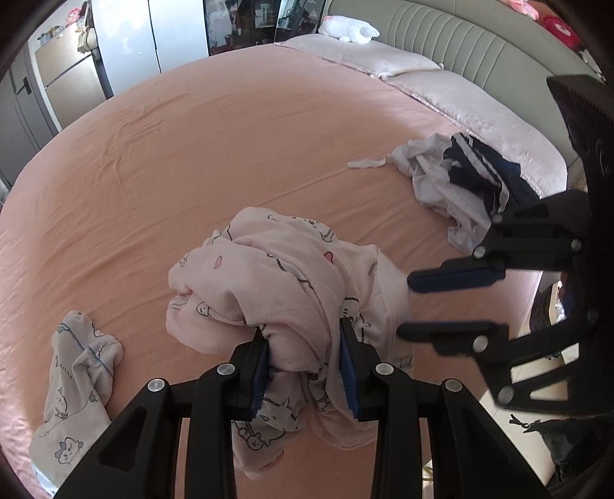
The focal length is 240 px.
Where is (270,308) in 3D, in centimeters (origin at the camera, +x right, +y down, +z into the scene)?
(-1.6, 2.1, 10.9)

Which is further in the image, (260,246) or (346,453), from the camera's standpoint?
(346,453)

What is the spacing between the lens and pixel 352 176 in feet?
1.096

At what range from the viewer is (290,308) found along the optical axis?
0.110m

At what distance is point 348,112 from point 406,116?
0.529ft

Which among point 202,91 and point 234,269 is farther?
point 202,91

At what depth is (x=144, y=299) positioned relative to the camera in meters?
0.226

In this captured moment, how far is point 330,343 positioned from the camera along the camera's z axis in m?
0.113

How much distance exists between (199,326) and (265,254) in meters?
0.062

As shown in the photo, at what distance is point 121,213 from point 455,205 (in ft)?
1.578

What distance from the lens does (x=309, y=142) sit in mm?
370

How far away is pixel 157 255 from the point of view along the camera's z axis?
25.5 centimetres

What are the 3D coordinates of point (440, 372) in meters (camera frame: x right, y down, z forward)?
(0.149, 0.119, 0.207)

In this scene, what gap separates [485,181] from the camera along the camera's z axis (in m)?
0.187

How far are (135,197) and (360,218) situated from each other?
0.347m

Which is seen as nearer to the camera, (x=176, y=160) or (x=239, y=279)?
(x=239, y=279)

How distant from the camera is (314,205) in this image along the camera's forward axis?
0.992 ft

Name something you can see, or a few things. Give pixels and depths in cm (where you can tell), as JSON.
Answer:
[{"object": "pillows", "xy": [384, 58]}, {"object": "small white printed garment", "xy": [77, 376]}, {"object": "white strip", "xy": [367, 163], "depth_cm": 35.1}, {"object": "peach bed sheet", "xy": [192, 154], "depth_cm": 34.9}, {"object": "crumpled pale pink garment", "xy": [284, 276]}]
